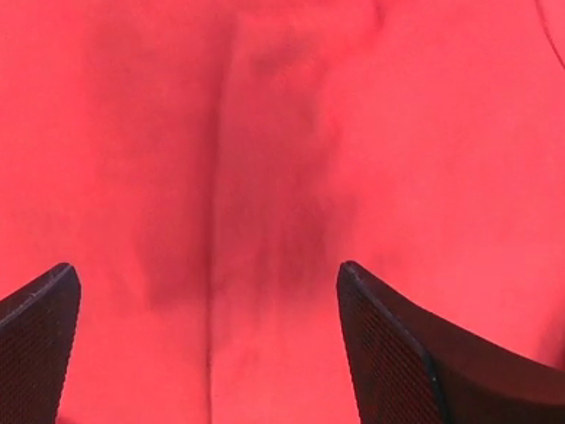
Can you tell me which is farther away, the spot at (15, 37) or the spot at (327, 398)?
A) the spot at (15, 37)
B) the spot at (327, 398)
B)
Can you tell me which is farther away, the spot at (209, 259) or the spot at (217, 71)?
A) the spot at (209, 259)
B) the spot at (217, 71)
A)
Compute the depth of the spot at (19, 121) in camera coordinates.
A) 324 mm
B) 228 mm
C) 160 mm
C)
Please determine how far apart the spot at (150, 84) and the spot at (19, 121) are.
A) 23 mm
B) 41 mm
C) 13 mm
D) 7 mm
B)
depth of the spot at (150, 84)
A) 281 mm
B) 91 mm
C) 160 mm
C)
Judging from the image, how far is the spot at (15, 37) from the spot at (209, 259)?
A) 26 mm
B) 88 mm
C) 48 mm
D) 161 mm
B)
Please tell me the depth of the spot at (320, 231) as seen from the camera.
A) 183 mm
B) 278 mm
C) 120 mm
A)
